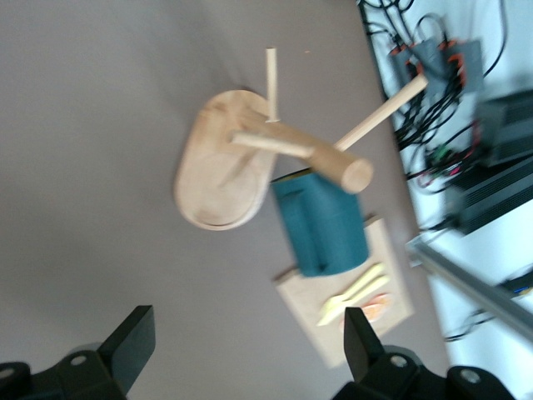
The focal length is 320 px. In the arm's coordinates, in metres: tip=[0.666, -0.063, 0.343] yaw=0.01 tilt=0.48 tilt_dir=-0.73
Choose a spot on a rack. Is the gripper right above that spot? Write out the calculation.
Rack: pixel (225, 167)
Going straight down, the gripper lands at: (174, 160)
Error right in the image ~ 0.071 m
Error up in the image ~ -0.016 m
Image right, in the arm's axes = (cos(yaw), sin(yaw)) = (cos(0.01), sin(0.01)) = (1.000, 0.010)
Image up, in the arm's axes = (-sin(yaw), cos(yaw)) = (-0.010, 1.000)
Move = error right * image right + error up * image up = 0.071 * (1.000, 0.010) + (-0.016) * (-0.010, 1.000) = (0.071, -0.015) m
New position = tip + move = (0.666, -0.063) + (0.071, -0.015) = (0.737, -0.078) m
Distance to move = sqrt(0.071**2 + (-0.015)**2) = 0.073 m
Lined up (within 0.02 m)? 0.073 >= 0.02, so no
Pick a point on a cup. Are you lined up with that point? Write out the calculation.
Cup: pixel (321, 225)
Going straight down, the gripper lands at: (174, 160)
Error right in the image ~ 0.095 m
Error up in the image ~ -0.005 m
Image right, in the arm's axes = (cos(yaw), sin(yaw)) = (cos(0.01), sin(0.01)) = (1.000, 0.010)
Image up, in the arm's axes = (-sin(yaw), cos(yaw)) = (-0.010, 1.000)
Move = error right * image right + error up * image up = 0.095 * (1.000, 0.010) + (-0.005) * (-0.010, 1.000) = (0.095, -0.004) m
New position = tip + move = (0.666, -0.063) + (0.095, -0.004) = (0.761, -0.067) m
Distance to move = sqrt(0.095**2 + (-0.004)**2) = 0.095 m
Lined up (within 0.02 m)? 0.095 >= 0.02, so no
